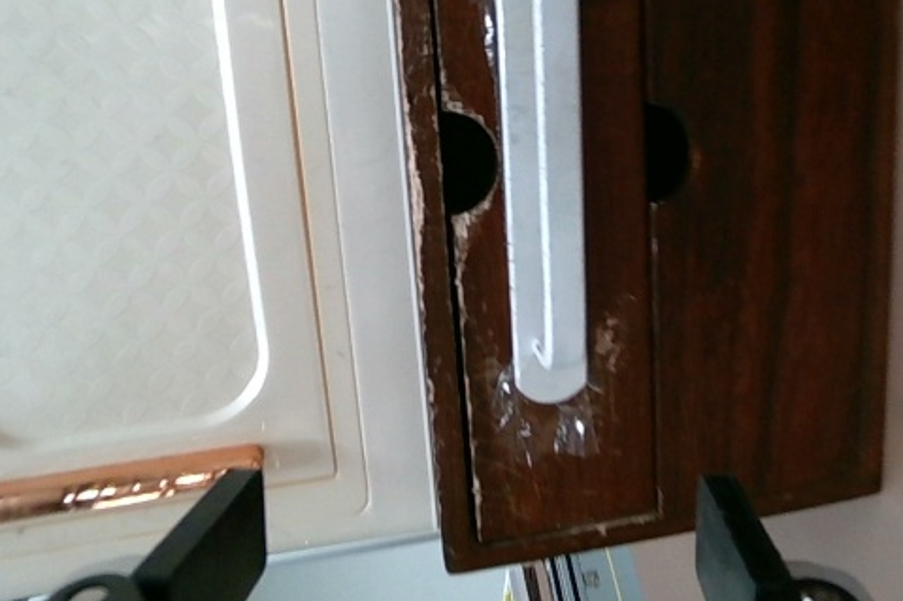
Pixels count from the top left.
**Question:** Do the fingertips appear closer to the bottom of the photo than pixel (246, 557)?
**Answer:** No.

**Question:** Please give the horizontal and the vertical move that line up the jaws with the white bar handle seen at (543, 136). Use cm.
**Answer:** 1.8 cm to the right, 6.1 cm up.

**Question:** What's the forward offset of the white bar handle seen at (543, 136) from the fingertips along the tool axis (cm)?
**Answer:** 11.9 cm.

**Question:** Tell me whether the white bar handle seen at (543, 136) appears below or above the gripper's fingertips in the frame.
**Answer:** Above.

